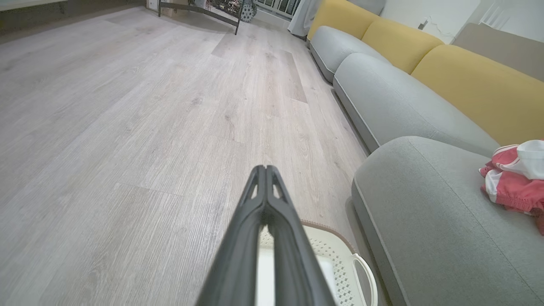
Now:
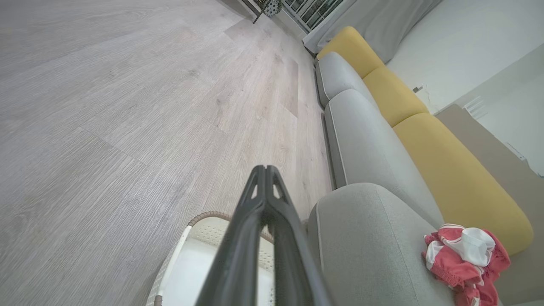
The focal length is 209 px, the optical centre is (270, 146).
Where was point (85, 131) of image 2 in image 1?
[122, 185]
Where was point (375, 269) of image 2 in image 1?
[433, 220]
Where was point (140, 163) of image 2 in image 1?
[176, 196]
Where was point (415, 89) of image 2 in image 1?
[420, 26]
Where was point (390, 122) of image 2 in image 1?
[406, 69]
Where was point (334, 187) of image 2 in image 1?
[368, 155]
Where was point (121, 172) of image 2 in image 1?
[163, 209]
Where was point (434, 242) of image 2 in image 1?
[491, 172]
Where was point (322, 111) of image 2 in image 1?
[331, 87]
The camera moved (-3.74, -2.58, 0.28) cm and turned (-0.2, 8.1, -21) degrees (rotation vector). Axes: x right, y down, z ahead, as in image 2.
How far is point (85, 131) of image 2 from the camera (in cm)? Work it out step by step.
Same point in image 1: (122, 185)
Lens distortion: too large to triangulate
Estimated depth ≈ 50.6 cm
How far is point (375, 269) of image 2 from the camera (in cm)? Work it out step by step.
Same point in image 1: (433, 220)
Lens distortion: too large to triangulate
Estimated depth ≈ 49.8 cm
